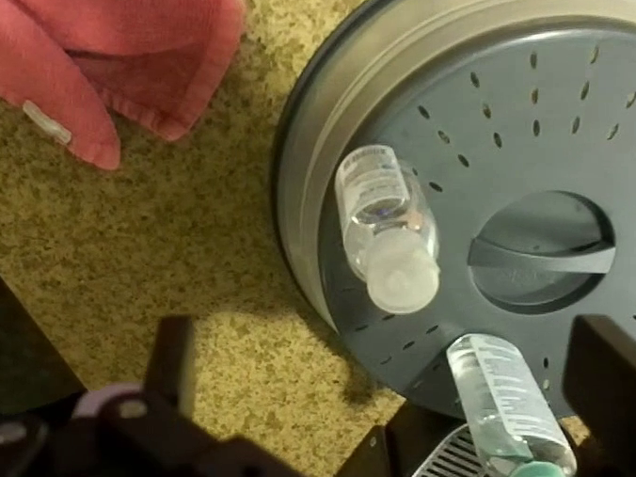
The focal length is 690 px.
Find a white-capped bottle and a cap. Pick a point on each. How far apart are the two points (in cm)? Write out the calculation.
White-capped bottle: at (388, 222), depth ≈ 24.6 cm
Cap: at (400, 262), depth ≈ 23.1 cm
Gap in the image plane ≈ 1.5 cm
Depth gap = 24.6 - 23.1 = 1.5 cm
Total distance = √(gap in the image plane² + depth gap²) = √(1.5² + 1.5²) = 2.1 cm
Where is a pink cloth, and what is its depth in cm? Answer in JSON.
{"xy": [83, 24], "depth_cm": 33.1}
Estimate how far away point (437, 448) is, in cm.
42.3
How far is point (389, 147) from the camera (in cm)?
30.8
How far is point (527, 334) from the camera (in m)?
0.35
